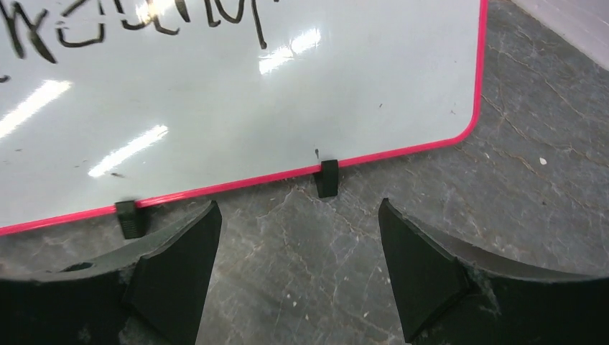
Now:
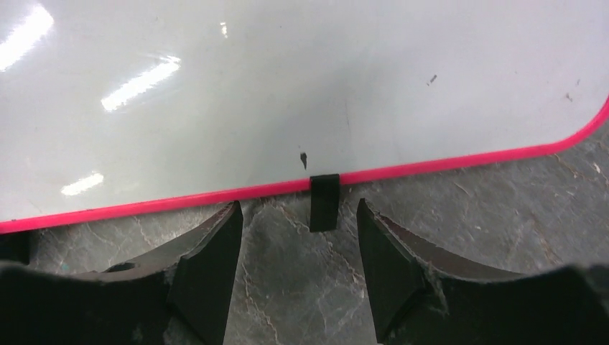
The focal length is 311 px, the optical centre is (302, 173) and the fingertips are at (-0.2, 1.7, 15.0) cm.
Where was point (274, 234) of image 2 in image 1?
[299, 206]
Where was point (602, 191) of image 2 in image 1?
[492, 168]
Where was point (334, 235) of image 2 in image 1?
[336, 204]
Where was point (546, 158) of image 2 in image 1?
[457, 151]
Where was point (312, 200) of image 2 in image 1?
[323, 176]
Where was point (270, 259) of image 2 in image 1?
[298, 221]
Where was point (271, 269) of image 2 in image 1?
[299, 227]
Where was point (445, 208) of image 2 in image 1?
[401, 184]
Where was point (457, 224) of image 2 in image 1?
[410, 193]
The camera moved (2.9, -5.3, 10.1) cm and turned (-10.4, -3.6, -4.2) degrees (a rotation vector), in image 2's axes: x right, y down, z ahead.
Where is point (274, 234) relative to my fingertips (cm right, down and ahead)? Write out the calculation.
Same point in image 1: (299, 206)
Lens distortion: small
Without the rotation = (299, 206) rotated by (10.4, 3.6, 4.2) degrees = (318, 150)
Shift in y = 150 - 234 = -84 px
Pixels from centre = 150 - 173 = -23 px
Depth = (focal length · move down - pixels from centre · move ahead) / shift = (311 · (-5.3) - (-23) · 10.1) / (-84) = (-1648.3 - (-232.3)) / (-84) = -1416 / (-84) = 16.9 cm
Right of the camera = (x - centre x) · depth / focal length = (274 - 302) · 16.9 / 311 = -1.5 cm
Down from the camera = (y - centre y) · depth / focal length = (234 - 173) · 16.9 / 311 = 3.3 cm
From the fingertips = (right, down, depth) - fingertips = (-1.5, 3.3, 16.9) - (-0.2, 1.7, 15.0) = (-1.3, 1.6, 1.9) cm
If I closed now, would that point be between the fingertips? no
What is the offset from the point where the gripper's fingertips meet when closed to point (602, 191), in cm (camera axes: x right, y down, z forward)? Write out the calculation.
Same point in image 1: (492, 168)
Lens distortion: small
Without the rotation = (492, 168) rotated by (10.4, 3.6, 4.2) degrees = (525, 125)
Shift in x = 525 - 602 = -77 px
Pixels from centre = 525 - 302 = 223 px
Depth = (focal length · move right - pixels from centre · move ahead) / shift = (311 · 2.9 - 223 · 10.1) / (-77) = (901.9 - 2252.3) / (-77) = -1350.4 / (-77) = 17.5 cm
Right of the camera = (x - centre x) · depth / focal length = (602 - 302) · 17.5 / 311 = 16.9 cm
Down from the camera = (y - centre y) · depth / focal length = (191 - 173) · 17.5 / 311 = 1.0 cm
From the fingertips = (right, down, depth) - fingertips = (16.9, 1.0, 17.5) - (-0.2, 1.7, 15.0) = (17.1, -0.7, 2.5) cm
If I closed now, would that point be between the fingertips? no
